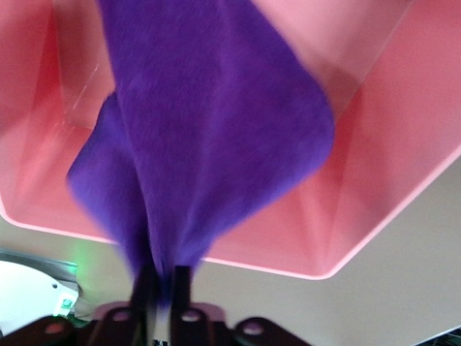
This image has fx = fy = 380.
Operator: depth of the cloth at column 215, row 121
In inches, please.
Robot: 6.6 inches
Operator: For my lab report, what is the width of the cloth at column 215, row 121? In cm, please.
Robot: 13.6 centimetres
